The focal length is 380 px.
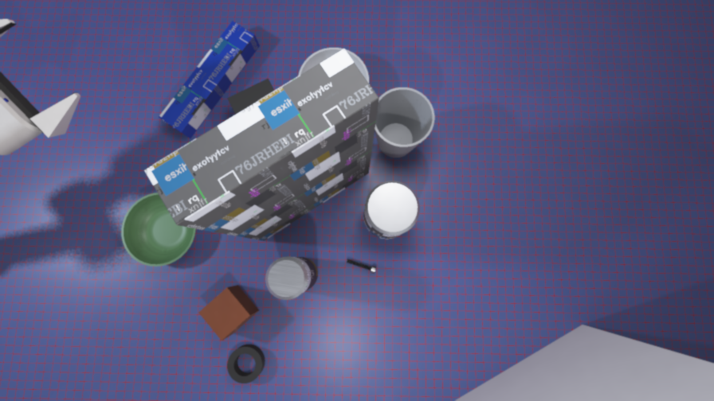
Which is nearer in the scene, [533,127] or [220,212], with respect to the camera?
[220,212]

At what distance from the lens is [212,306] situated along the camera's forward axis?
21.54 inches

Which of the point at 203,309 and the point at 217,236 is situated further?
the point at 217,236

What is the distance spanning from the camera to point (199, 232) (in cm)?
61.6

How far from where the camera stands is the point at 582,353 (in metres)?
0.52

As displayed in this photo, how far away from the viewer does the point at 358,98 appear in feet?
1.09

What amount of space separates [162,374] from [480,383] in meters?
0.48

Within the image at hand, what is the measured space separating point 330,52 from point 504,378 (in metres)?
0.57

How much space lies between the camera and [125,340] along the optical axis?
59.1 centimetres

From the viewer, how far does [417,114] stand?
1.910 feet

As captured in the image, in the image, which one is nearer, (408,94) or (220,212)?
(220,212)

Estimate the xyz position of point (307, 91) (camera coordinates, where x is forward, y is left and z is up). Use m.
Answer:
(0.333, 0.043, 0.095)

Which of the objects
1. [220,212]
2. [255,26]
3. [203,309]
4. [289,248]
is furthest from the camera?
[255,26]

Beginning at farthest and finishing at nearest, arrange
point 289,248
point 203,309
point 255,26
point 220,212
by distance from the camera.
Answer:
point 255,26 → point 289,248 → point 203,309 → point 220,212

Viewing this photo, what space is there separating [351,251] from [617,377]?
37.2 cm

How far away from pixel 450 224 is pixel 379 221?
0.16m

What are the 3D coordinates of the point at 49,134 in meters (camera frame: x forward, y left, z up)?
(0.449, 0.361, 0.078)

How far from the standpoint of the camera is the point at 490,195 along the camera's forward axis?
625 millimetres

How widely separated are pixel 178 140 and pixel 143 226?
15.1 centimetres

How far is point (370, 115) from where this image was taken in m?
0.36

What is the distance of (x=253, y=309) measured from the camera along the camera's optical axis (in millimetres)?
576

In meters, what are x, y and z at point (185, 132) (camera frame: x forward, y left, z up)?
(0.614, 0.276, 0.109)

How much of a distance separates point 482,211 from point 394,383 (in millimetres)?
303
